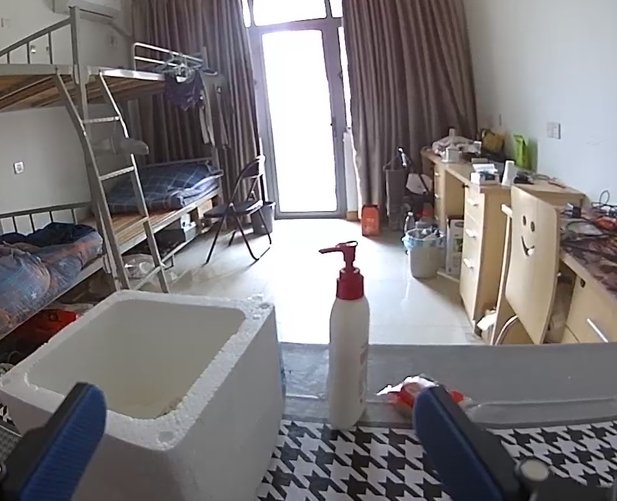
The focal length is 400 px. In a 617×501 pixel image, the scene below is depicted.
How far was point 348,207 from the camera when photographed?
13.036 feet

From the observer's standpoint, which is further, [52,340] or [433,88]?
[433,88]

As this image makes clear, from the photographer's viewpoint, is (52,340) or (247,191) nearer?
(52,340)

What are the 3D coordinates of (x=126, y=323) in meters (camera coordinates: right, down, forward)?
(-0.174, 0.069, 0.348)

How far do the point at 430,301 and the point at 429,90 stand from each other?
213.9cm

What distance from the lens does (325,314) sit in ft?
7.25

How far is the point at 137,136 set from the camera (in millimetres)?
3727

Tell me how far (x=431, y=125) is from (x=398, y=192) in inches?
32.85

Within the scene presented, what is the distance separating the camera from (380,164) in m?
3.65

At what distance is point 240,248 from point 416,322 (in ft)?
5.69

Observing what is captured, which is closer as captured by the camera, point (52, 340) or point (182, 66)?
point (52, 340)

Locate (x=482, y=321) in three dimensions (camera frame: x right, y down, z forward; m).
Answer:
(0.844, 0.323, 1.752)

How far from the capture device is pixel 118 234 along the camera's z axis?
2118 mm

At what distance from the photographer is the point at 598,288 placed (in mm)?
696

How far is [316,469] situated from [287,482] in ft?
0.10

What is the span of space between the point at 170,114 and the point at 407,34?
249.7cm

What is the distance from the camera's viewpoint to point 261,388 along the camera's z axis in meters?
0.30

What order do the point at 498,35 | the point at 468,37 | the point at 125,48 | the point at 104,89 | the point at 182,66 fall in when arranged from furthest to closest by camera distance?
the point at 125,48 → the point at 468,37 → the point at 182,66 → the point at 498,35 → the point at 104,89

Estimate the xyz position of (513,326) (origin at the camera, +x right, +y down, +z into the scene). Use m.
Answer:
(0.773, 0.267, 1.322)

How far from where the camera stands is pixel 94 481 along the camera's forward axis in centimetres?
21.3

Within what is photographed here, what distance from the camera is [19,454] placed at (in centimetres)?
6.2

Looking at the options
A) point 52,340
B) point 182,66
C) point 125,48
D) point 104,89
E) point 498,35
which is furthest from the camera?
point 125,48

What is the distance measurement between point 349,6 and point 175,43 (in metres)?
1.77
